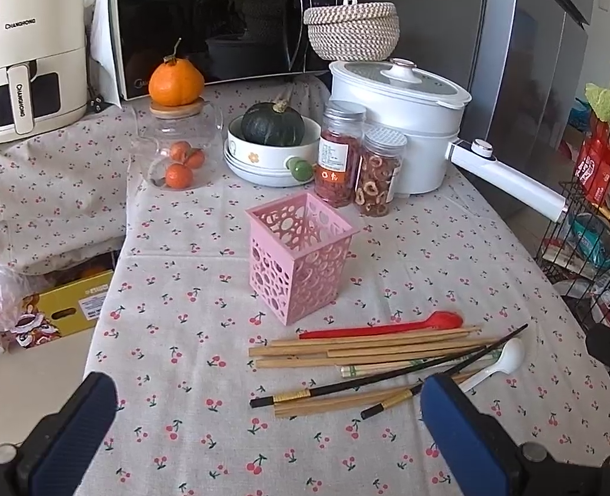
What distance separates the surface at [251, 310] from the camera, in mm? Digits only.
Answer: 366
Which is the far one, the surface at [343, 105] or the surface at [273, 193]?
Answer: surface at [273, 193]
Is the surface at [505, 423] less than 400 millimetres out from the lens?
Answer: Yes
what is distance between the surface at [217, 46] and the surface at [327, 270]
Report lengths in mm. Digits only.
Answer: 476
Can you tell how far the surface at [152, 52] is from the camera, in mm? Digits only.
Answer: 495
Tell me how far into the scene the surface at [217, 46] sits, measured from the camera. Report lengths in mm. Digits only.
Answer: 565
the surface at [327, 270] further than 600 millimetres from cam
Answer: No
